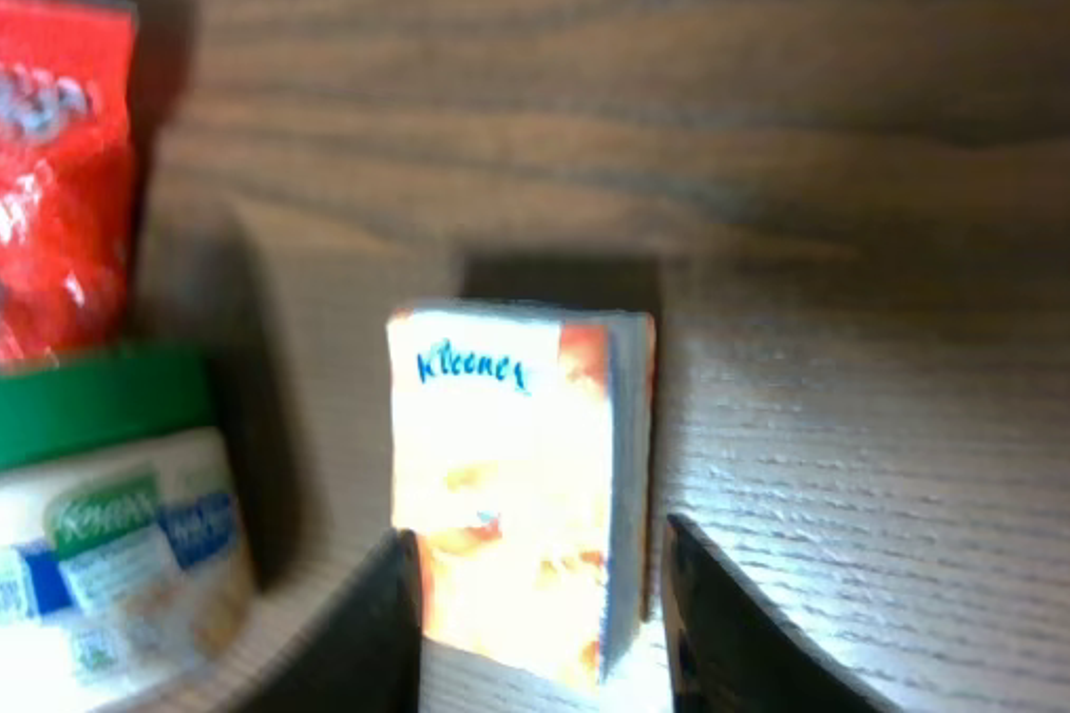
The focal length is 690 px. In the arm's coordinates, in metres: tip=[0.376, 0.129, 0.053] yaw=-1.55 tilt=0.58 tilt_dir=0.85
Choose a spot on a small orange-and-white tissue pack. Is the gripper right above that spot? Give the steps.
Small orange-and-white tissue pack: pixel (520, 378)
Going straight down, the gripper lands at: (605, 513)
Error right in the image ≈ -0.017 m
Error up in the image ≈ 0.023 m
Image right, in the arm's axes = (cos(yaw), sin(yaw)) = (cos(-1.55), sin(-1.55)) = (0.021, -1.000)
Image up, in the arm's axes = (-sin(yaw), cos(yaw)) = (1.000, 0.021)
Move = error right · image right + error up · image up = -0.017 · (0.021, -1.000) + 0.023 · (1.000, 0.021) = (0.023, 0.017) m
New position = tip + move = (0.376, 0.129) + (0.023, 0.017) = (0.399, 0.146) m
Length of the move = √(0.023² + 0.017²) = 0.029 m
Lined up (within 0.02 m)? 0.029 ≥ 0.02, so no
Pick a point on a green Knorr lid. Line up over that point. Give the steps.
Green Knorr lid: pixel (125, 395)
Going straight down, the gripper lands at: (605, 513)
Error right in the image ≈ -0.122 m
Error up in the image ≈ 0.014 m
Image right, in the arm's axes = (cos(yaw), sin(yaw)) = (cos(-1.55), sin(-1.55)) = (0.021, -1.000)
Image up, in the arm's axes = (-sin(yaw), cos(yaw)) = (1.000, 0.021)
Move = error right · image right + error up · image up = -0.122 · (0.021, -1.000) + 0.014 · (1.000, 0.021) = (0.011, 0.122) m
New position = tip + move = (0.376, 0.129) + (0.011, 0.122) = (0.387, 0.251) m
Length of the move = √(0.011² + 0.122²) = 0.122 m
Lined up to begin with (within 0.02 m)? 0.122 ≥ 0.02, so no
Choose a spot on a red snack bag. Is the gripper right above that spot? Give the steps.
Red snack bag: pixel (17, 51)
Going straight down, the gripper lands at: (605, 513)
Error right in the image ≈ -0.180 m
Error up in the image ≈ 0.109 m
Image right, in the arm's axes = (cos(yaw), sin(yaw)) = (cos(-1.55), sin(-1.55)) = (0.021, -1.000)
Image up, in the arm's axes = (-sin(yaw), cos(yaw)) = (1.000, 0.021)
Move = error right · image right + error up · image up = -0.180 · (0.021, -1.000) + 0.109 · (1.000, 0.021) = (0.105, 0.182) m
New position = tip + move = (0.376, 0.129) + (0.105, 0.182) = (0.481, 0.311) m
Length of the move = √(0.105² + 0.182²) = 0.210 m
Lined up (within 0.02 m)? 0.210 ≥ 0.02, so no
